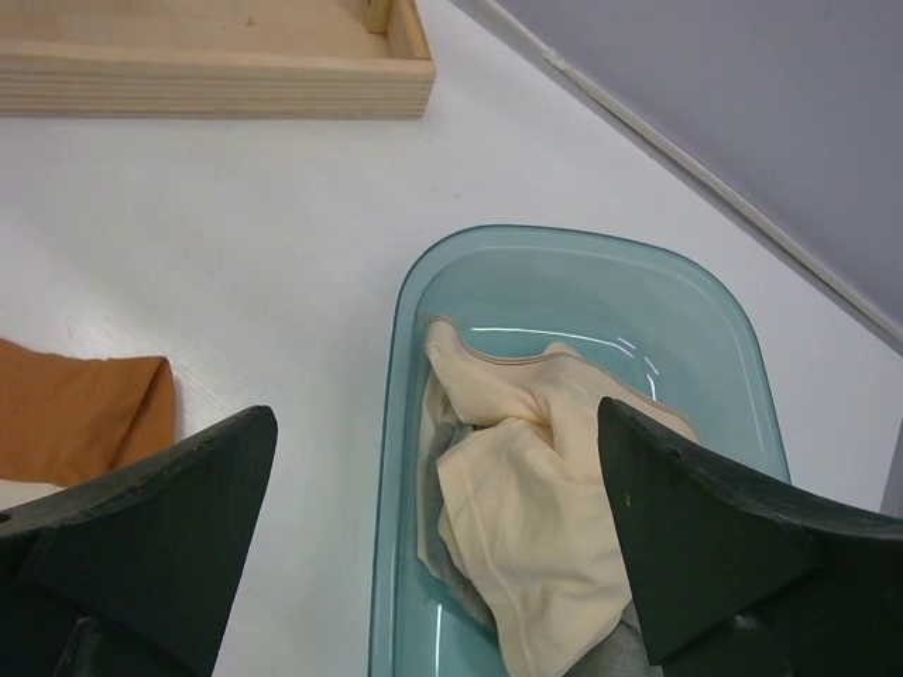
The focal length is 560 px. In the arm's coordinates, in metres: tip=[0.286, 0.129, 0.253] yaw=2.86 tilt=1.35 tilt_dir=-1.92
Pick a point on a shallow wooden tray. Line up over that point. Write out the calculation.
Shallow wooden tray: pixel (76, 57)
Going straight down, the gripper lands at: (345, 535)
Gap right in the image ≈ -0.208 m
Gap up in the image ≈ 0.286 m
Image right, in the arm's axes = (cos(yaw), sin(yaw)) = (cos(2.86), sin(2.86)) = (-0.961, 0.278)
Image up, in the arm's axes = (-sin(yaw), cos(yaw)) = (-0.278, -0.961)
Move = gap right · image right + gap up · image up = -0.208 · (-0.961, 0.278) + 0.286 · (-0.278, -0.961) = (0.120, -0.333) m
New position = tip + move = (0.286, 0.129) + (0.120, -0.333) = (0.406, -0.204) m
Distance to move = √(0.120² + (-0.333)²) = 0.354 m
Lined up already (within 0.02 m)? 0.354 ≥ 0.02, so no
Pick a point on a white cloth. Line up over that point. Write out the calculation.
White cloth: pixel (525, 525)
Going straight down, the gripper lands at: (345, 535)
Gap right in the image ≈ 0.087 m
Gap up in the image ≈ -0.003 m
Image right, in the arm's axes = (cos(yaw), sin(yaw)) = (cos(2.86), sin(2.86)) = (-0.961, 0.278)
Image up, in the arm's axes = (-sin(yaw), cos(yaw)) = (-0.278, -0.961)
Move = gap right · image right + gap up · image up = 0.087 · (-0.961, 0.278) + (-0.003) · (-0.278, -0.961) = (-0.083, 0.027) m
New position = tip + move = (0.286, 0.129) + (-0.083, 0.027) = (0.203, 0.156) m
Distance to move = √((-0.083)² + 0.027²) = 0.087 m
Lined up already (within 0.02 m)? 0.087 ≥ 0.02, so no
